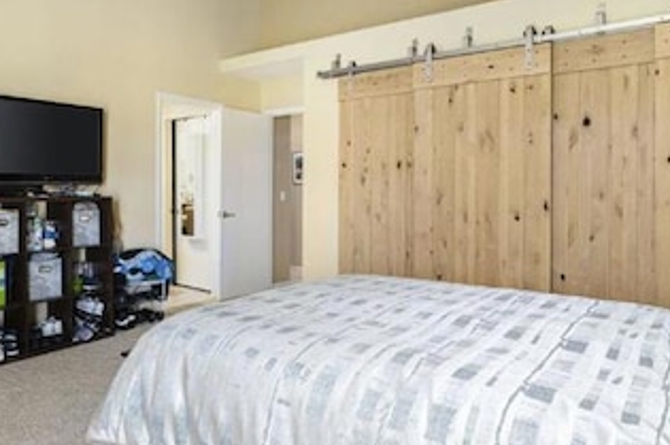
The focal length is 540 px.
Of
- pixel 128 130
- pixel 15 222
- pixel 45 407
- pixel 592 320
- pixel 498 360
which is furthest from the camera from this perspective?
pixel 128 130

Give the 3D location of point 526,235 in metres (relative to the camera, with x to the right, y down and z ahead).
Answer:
(1.07, 0.06, 3.52)

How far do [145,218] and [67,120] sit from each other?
1.09 m

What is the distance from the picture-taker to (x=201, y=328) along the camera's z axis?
5.45ft

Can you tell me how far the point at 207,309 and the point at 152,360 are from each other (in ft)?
0.94

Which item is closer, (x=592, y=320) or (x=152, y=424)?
(x=152, y=424)

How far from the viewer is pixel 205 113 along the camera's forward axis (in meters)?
4.96

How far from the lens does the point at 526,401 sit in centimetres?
127

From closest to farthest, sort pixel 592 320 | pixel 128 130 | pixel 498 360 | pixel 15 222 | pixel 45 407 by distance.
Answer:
pixel 498 360
pixel 592 320
pixel 45 407
pixel 15 222
pixel 128 130

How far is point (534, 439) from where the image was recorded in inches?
46.4

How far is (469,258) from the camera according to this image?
3670 millimetres

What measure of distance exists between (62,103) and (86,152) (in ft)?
1.28

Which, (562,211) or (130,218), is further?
(130,218)

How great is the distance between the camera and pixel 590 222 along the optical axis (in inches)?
133

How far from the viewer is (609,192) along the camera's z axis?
3.34m

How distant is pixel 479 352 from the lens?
61.6 inches

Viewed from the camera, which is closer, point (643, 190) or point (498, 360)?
point (498, 360)

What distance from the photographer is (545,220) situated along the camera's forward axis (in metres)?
3.47

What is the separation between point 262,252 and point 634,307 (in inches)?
147

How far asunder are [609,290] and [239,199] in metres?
3.02

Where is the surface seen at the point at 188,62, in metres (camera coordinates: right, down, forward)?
(-1.31, -1.40, 4.54)

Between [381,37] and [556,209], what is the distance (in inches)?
63.1

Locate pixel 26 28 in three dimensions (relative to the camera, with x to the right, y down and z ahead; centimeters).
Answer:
(-217, -136, 341)
